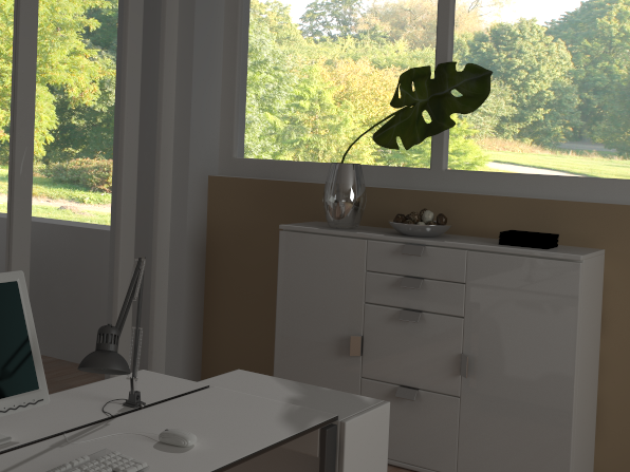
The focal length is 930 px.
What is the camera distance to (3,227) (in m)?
4.31

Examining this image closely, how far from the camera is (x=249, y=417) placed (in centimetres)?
283

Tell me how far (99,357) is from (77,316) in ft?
8.11

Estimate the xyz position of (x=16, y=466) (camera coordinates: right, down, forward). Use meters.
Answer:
(-0.74, 0.57, 2.32)

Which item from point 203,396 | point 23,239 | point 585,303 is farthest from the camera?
point 23,239

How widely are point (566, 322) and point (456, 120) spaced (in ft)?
4.05

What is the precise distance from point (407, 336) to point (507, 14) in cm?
165

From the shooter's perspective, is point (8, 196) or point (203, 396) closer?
point (203, 396)

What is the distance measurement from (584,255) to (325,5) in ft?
6.68

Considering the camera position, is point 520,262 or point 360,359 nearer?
point 520,262

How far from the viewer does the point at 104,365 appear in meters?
2.40

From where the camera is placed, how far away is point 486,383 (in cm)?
427

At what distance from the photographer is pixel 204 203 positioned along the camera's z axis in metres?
5.47

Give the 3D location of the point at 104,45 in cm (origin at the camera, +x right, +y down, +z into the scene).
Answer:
(-110, -99, 475)

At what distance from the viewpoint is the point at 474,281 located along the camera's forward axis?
14.0 feet

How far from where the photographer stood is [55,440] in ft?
8.27

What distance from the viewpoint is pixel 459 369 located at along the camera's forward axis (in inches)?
171

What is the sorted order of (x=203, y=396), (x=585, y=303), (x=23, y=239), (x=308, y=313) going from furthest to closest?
1. (x=308, y=313)
2. (x=23, y=239)
3. (x=585, y=303)
4. (x=203, y=396)

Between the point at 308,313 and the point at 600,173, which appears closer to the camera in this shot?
the point at 600,173

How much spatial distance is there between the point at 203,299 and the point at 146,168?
0.88m

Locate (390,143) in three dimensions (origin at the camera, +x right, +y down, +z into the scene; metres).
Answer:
(0.37, -0.46, 4.61)

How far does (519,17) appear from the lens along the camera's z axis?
457 cm

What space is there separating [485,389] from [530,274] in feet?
1.85
